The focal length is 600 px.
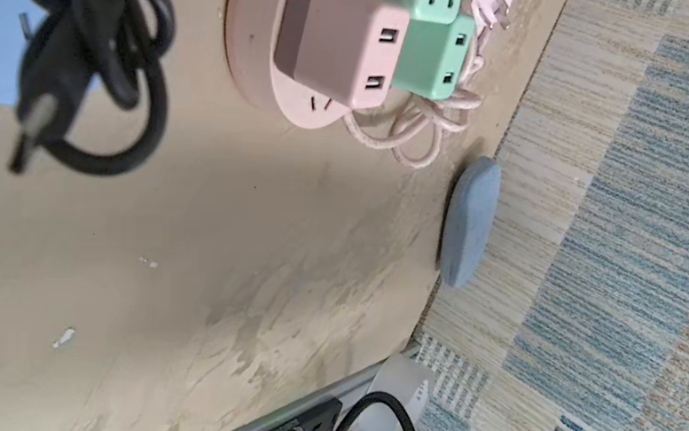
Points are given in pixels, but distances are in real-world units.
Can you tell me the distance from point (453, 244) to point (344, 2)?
45.8 cm

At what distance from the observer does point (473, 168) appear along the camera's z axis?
0.651m

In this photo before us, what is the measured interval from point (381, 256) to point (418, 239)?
7.8cm

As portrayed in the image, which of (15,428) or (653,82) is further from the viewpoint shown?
(653,82)

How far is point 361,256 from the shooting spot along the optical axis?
1.777 ft

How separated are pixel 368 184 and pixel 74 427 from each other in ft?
0.865

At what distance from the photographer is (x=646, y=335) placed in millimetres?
651

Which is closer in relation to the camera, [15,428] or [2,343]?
[2,343]

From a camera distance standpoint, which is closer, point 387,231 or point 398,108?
point 398,108

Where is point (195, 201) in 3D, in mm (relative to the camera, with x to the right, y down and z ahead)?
(-79, -7, 312)

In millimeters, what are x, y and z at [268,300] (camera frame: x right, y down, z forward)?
(-56, 57, 424)

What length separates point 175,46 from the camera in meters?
0.252

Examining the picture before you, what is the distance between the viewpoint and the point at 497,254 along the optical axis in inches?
28.51

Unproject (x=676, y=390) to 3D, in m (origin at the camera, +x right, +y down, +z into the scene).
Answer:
(0.351, 0.175, 0.636)

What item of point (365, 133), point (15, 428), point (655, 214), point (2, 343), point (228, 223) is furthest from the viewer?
point (655, 214)

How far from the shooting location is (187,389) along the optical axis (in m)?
0.390

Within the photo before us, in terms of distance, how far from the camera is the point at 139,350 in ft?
1.094

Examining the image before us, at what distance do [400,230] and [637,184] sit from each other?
275mm

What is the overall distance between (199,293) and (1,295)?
0.127 meters

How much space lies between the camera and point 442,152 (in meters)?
0.579

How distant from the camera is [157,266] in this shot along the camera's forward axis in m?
0.312

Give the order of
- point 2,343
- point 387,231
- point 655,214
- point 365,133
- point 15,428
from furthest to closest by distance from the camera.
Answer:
point 655,214, point 387,231, point 365,133, point 15,428, point 2,343

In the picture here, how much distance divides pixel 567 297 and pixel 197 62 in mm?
553
